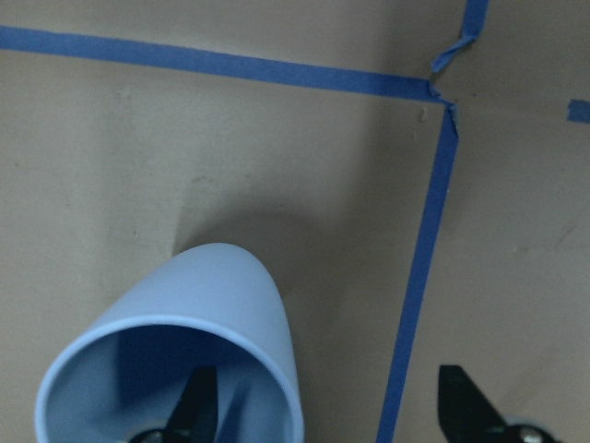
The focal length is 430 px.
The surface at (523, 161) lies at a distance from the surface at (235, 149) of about 14.4 cm.
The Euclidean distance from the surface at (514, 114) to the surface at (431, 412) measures 17.3 cm.
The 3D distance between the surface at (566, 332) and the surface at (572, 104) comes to 12.6 cm.
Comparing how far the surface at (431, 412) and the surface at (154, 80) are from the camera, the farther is the surface at (431, 412).
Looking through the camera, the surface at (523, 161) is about 21.4 cm away.
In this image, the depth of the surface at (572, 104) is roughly 20.7 cm.
